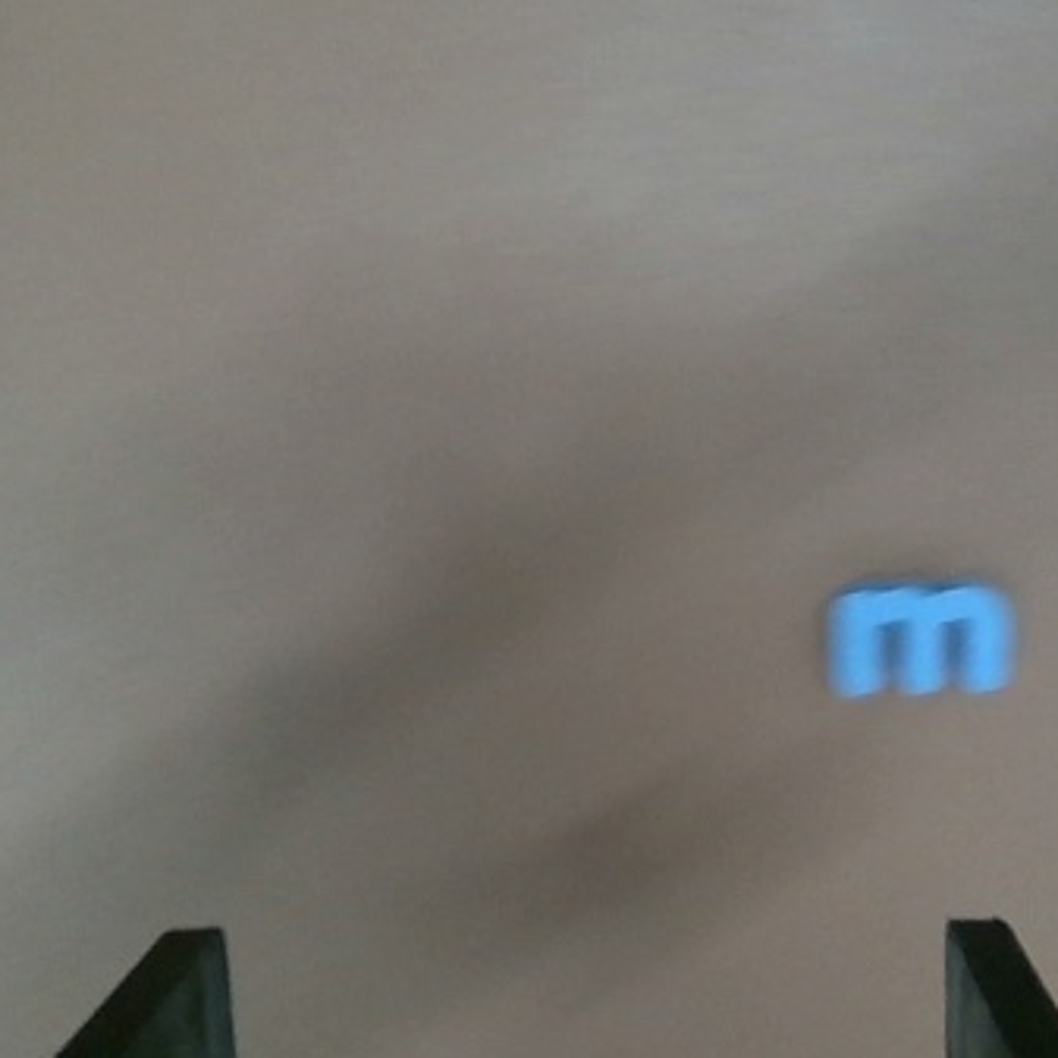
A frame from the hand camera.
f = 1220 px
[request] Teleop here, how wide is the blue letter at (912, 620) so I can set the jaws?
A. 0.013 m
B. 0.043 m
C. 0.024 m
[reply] C
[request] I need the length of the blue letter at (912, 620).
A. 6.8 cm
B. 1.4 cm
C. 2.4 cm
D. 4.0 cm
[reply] D
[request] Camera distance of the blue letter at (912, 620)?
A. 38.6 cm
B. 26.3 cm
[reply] B
